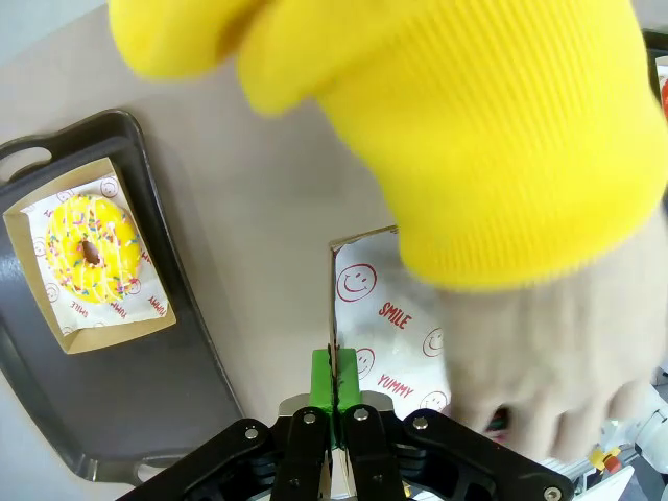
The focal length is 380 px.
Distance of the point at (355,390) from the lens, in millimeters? 114 mm
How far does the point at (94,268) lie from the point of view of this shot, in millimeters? 260 mm
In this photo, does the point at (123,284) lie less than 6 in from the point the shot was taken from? No
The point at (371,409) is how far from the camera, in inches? 4.0 in
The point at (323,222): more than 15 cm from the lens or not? Yes
